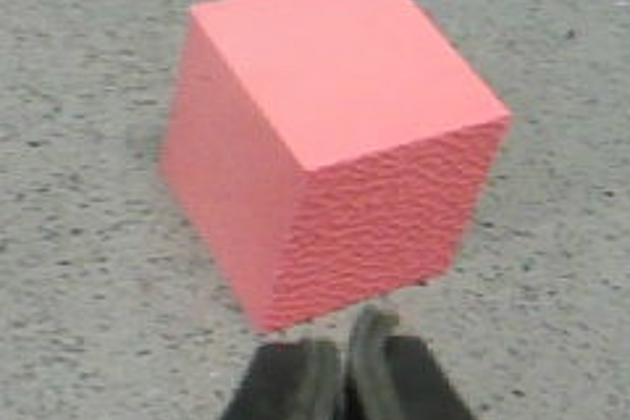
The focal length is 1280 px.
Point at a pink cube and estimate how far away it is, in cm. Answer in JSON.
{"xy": [332, 132], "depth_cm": 29.9}
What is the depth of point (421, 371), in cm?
10.7
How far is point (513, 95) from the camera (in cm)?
42.1
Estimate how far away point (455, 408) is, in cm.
10.0
